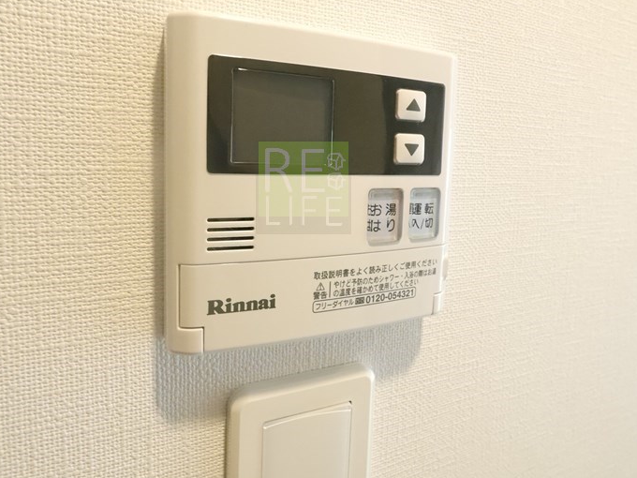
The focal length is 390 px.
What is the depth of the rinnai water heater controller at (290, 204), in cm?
16.2
